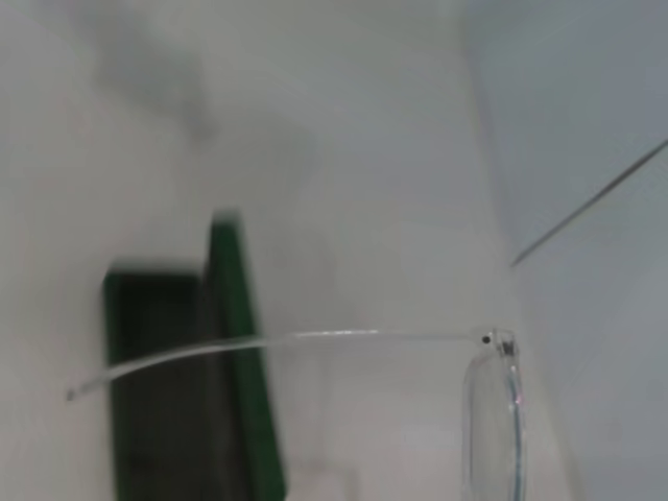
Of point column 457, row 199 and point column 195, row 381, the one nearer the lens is point column 195, row 381.
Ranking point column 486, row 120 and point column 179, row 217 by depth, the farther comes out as point column 486, row 120.
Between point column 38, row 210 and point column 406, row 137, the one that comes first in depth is point column 38, row 210.
